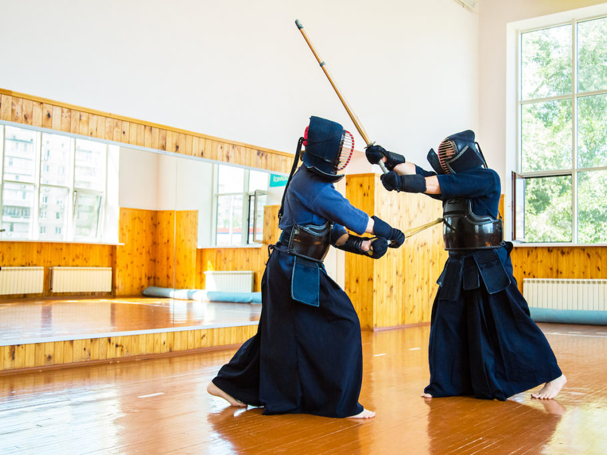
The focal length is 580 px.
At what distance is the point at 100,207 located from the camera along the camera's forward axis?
4.56m

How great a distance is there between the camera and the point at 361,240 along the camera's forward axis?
9.50 ft

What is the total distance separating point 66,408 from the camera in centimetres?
294

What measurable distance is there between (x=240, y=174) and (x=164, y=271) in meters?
1.13

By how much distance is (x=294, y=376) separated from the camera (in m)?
2.74

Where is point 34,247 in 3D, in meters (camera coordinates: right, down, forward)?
(-1.90, 0.14, 4.10)

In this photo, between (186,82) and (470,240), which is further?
(186,82)

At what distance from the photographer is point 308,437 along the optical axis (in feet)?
7.93

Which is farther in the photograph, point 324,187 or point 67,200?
point 67,200

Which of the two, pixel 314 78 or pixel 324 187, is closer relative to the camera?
pixel 324 187

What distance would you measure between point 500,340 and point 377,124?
14.0 ft

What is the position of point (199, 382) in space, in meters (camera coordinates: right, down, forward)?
(-0.65, 0.98, 3.66)

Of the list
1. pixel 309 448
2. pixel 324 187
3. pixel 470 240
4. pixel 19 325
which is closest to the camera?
pixel 309 448

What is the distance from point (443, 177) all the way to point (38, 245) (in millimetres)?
2848

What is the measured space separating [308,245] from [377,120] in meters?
4.52

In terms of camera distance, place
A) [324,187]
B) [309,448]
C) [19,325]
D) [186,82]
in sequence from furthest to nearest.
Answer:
[186,82]
[19,325]
[324,187]
[309,448]

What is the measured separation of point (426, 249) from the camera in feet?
25.9

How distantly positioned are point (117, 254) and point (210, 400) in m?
2.00

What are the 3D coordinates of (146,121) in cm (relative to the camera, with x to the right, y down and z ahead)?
(-123, -83, 457)

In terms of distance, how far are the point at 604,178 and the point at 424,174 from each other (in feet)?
21.5

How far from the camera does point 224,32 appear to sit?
5.13 metres

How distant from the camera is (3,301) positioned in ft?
12.8

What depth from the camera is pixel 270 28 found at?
558 centimetres
